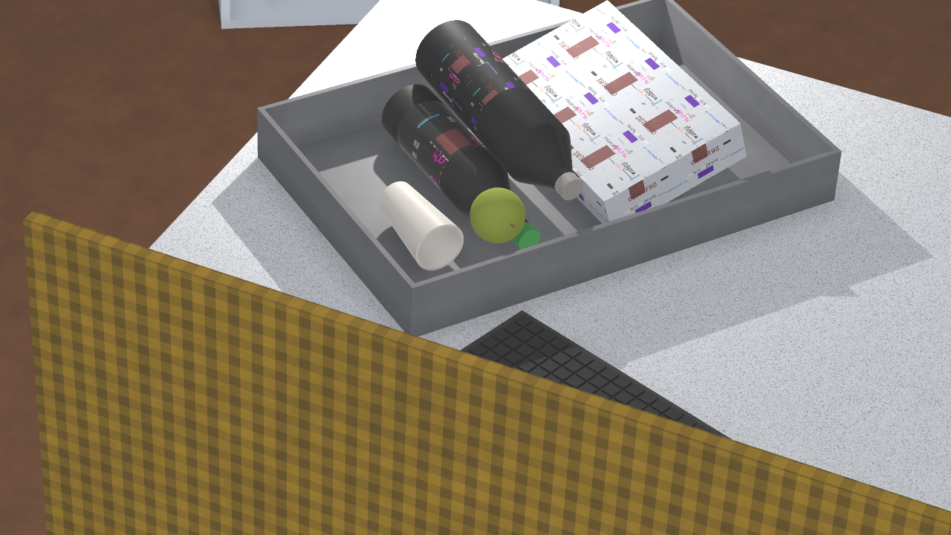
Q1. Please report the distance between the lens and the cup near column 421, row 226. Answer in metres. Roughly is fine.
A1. The cup near column 421, row 226 sits about 3.2 metres away.

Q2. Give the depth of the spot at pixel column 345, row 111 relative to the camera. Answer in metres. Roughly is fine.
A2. I'd say 3.5 metres.

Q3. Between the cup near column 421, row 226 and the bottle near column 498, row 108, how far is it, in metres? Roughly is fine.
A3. I'd say 0.2 metres.

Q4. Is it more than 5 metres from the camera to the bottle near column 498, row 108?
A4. No

